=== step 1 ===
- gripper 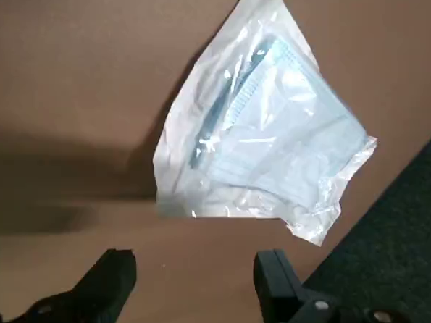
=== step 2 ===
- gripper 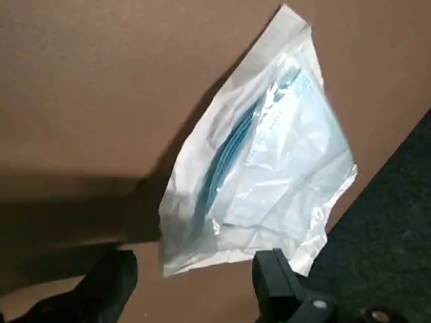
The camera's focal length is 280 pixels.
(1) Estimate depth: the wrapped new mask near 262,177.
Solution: 0.168 m
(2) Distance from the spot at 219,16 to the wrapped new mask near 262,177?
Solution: 0.091 m
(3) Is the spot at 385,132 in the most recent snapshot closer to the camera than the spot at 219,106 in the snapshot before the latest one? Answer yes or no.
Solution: no
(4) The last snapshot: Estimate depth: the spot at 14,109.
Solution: 0.086 m
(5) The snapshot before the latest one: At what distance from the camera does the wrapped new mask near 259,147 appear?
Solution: 0.200 m
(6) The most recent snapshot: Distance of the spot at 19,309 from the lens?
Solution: 0.136 m
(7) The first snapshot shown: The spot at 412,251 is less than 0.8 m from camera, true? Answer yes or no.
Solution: yes
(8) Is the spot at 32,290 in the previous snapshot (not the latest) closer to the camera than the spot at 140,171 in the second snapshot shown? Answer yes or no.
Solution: no
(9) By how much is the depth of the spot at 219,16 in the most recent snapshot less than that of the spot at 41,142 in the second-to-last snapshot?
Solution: 0.031 m
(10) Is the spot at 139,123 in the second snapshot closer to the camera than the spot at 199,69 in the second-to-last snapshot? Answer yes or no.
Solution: yes
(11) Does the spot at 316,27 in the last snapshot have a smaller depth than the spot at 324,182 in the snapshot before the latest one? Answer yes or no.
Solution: yes
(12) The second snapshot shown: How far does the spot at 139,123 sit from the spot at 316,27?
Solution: 0.113 m
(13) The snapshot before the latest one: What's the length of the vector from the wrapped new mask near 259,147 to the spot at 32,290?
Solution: 0.199 m
